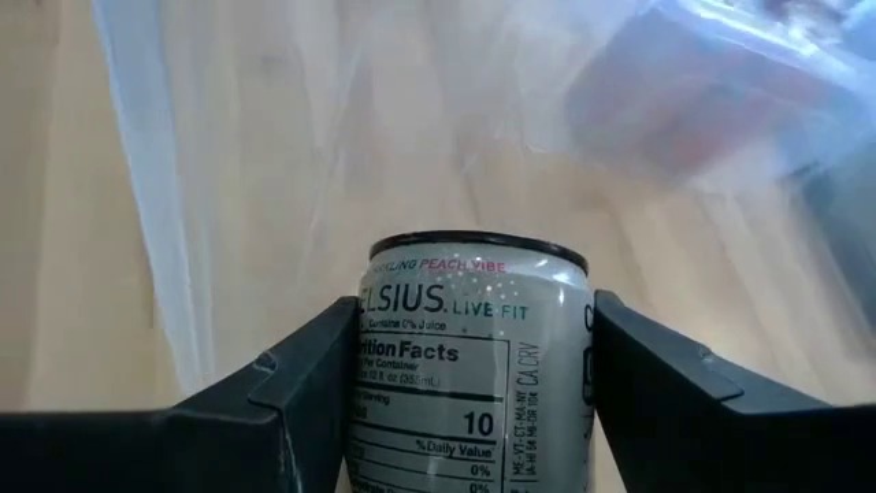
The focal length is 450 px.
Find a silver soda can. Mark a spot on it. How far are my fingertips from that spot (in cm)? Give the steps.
Where the fingertips would meet: at (480, 321), depth ≈ 10.9 cm
Silver soda can: at (472, 412), depth ≈ 8.0 cm
Forward = object depth − fingertip depth = 8.0 − 10.9 = -2.9 cm
Right of the fingertips ≈ -0.4 cm
Down from the fingertips ≈ 1.2 cm
Straight-line distance = √(forward² + right² + down²) = √((-2.9)² + (-0.4)² + 1.2²) = 3.2 cm
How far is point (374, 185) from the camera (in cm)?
28.5
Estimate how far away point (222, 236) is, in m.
0.243
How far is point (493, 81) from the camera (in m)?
0.355
